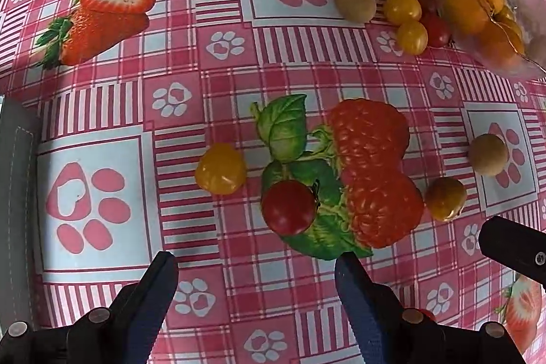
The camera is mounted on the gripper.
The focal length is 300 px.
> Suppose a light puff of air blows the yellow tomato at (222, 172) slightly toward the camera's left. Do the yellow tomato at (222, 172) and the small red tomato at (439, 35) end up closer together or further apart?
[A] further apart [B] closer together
A
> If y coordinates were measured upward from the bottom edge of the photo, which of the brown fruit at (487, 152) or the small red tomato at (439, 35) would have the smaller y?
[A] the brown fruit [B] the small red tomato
A
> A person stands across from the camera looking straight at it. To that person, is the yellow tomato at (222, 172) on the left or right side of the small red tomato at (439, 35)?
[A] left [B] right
B
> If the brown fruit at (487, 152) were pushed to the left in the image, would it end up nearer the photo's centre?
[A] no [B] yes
B
